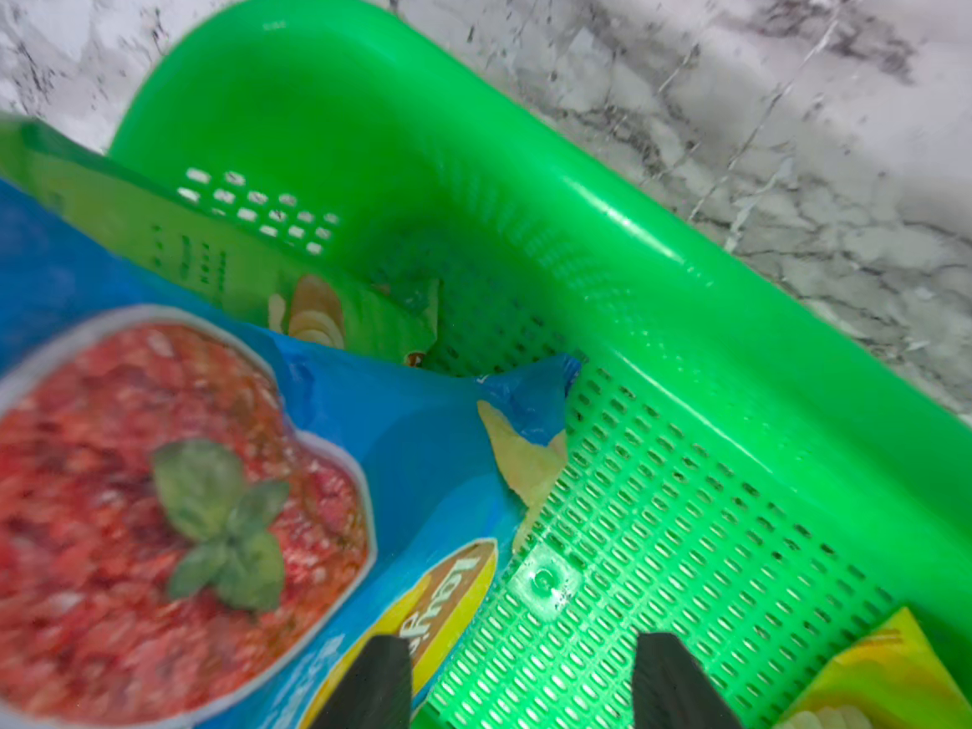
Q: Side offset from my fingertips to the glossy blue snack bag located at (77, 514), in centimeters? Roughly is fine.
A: left by 6 centimeters
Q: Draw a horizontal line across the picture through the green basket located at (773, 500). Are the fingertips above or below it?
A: below
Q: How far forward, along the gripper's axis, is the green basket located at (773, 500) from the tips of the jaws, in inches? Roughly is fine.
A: around 4 inches
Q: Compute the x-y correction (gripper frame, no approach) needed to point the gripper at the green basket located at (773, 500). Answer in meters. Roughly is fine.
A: right by 0.10 meters, down by 0.06 meters
